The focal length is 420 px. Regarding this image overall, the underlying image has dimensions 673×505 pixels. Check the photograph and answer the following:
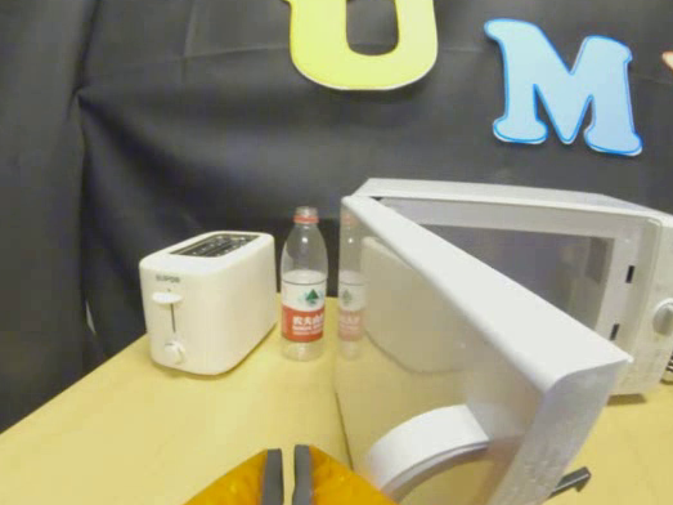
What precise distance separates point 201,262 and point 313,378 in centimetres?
24.1

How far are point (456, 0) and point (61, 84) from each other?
0.914 metres

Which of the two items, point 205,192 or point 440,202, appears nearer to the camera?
point 440,202

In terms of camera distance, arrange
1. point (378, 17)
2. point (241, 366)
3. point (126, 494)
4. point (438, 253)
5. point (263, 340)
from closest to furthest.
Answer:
1. point (438, 253)
2. point (126, 494)
3. point (241, 366)
4. point (263, 340)
5. point (378, 17)

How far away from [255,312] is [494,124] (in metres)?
0.633

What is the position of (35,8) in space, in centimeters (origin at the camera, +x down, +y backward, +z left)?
(-64.7, -57.8, 64.9)

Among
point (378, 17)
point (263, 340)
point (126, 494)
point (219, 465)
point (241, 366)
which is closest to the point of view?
point (126, 494)

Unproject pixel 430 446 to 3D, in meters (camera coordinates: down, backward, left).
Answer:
(0.076, -0.128, -0.035)

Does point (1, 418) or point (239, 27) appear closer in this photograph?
point (1, 418)

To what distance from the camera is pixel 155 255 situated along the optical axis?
1.783ft

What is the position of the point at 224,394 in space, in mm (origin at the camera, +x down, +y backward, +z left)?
(213, -496, 144)

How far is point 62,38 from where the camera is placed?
26.70 inches

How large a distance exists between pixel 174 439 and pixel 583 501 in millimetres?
450

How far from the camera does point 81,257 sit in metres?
0.874

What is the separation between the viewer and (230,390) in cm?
50.6

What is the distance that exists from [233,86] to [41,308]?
0.685m

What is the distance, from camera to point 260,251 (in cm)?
63.8

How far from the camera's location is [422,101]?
774 millimetres

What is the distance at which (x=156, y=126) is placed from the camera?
80.1 cm

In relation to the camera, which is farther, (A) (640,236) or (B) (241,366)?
(B) (241,366)

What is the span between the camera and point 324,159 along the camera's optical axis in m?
0.808

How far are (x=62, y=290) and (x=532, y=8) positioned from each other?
129.7 cm

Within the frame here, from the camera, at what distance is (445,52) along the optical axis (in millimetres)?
748
